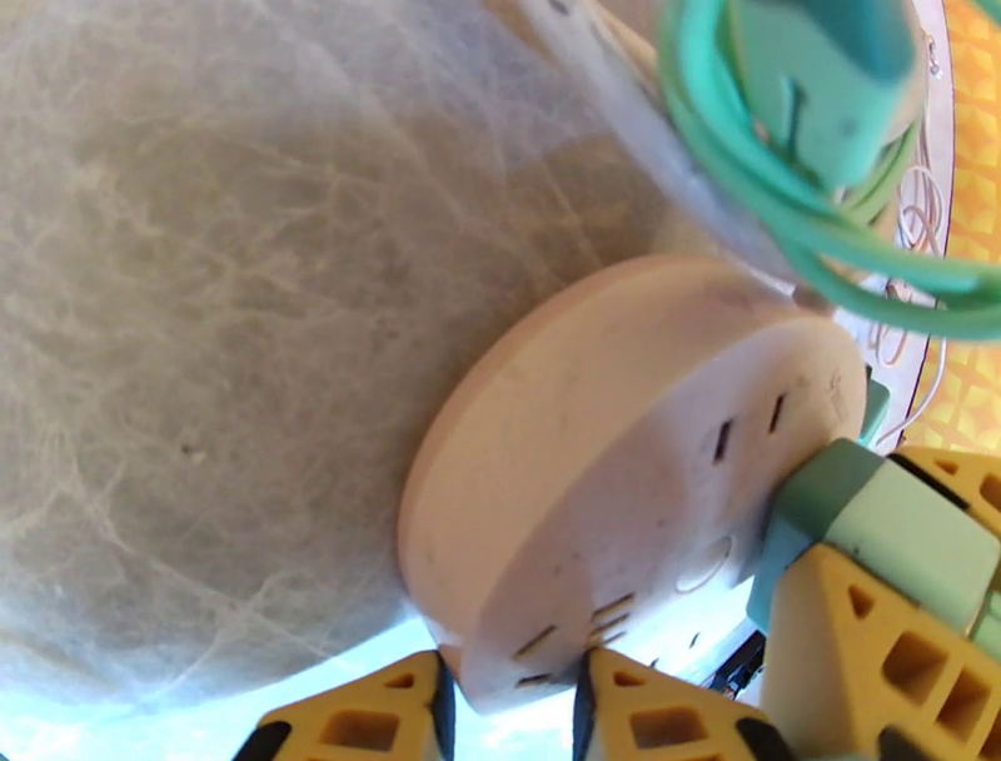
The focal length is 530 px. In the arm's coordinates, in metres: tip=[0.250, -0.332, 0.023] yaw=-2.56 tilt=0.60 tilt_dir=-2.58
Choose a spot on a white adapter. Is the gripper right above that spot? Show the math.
White adapter: pixel (596, 473)
Spot straight below the gripper: (516, 660)
Error right in the picture ≈ 0.004 m
Error up in the picture ≈ 0.049 m
Picture right, in the arm's axes = (cos(yaw), sin(yaw)) = (cos(-2.56), sin(-2.56)) = (-0.836, -0.549)
Picture up, in the arm's axes = (-sin(yaw), cos(yaw)) = (0.549, -0.836)
Move = error right × picture right + error up × picture up = 0.004 × (-0.836, -0.549) + 0.049 × (0.549, -0.836) = (0.024, -0.043) m
Goal = tip + move = (0.250, -0.332) + (0.024, -0.043) = (0.274, -0.375) m
Distance to move = √(0.024² + (-0.043)²) = 0.049 m
Lined up (within 0.02 m)? 0.049 ≥ 0.02, so no
